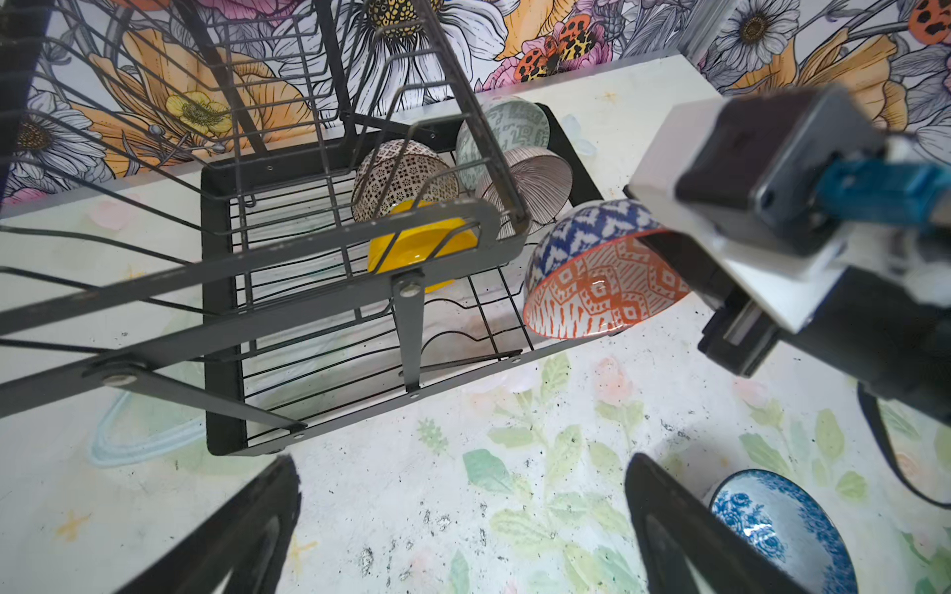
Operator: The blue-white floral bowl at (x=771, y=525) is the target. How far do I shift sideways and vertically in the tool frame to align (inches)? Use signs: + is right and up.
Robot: (11.0, -9.0)
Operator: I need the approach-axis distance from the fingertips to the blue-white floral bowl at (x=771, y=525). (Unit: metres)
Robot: 0.114
